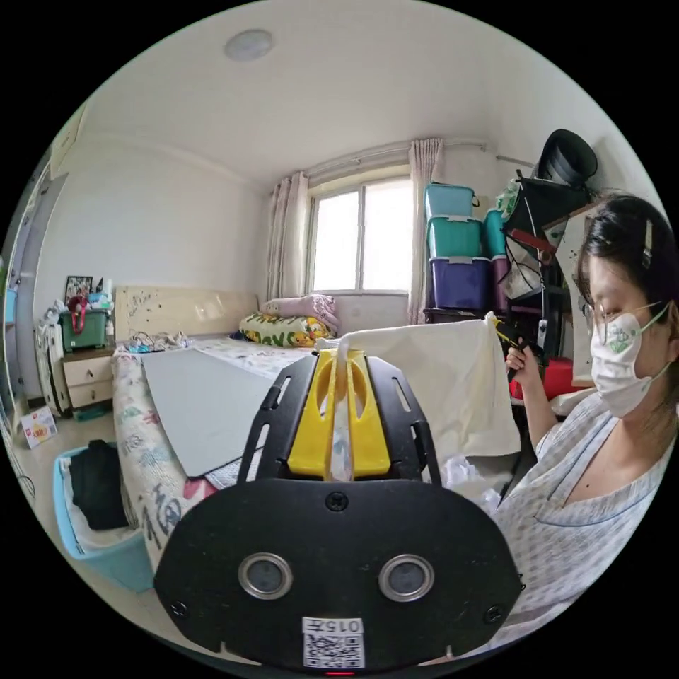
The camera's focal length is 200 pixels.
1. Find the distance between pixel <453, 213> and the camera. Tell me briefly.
About 5.4 feet.
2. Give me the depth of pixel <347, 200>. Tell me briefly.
Approximately 10.7 feet.
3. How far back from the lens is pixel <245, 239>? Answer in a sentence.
Pixel <245, 239> sits about 11.7 feet away.
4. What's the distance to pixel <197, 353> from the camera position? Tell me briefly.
Looks like 6.1 feet.
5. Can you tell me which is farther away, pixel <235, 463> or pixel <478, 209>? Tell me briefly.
Pixel <478, 209>, I'd say.
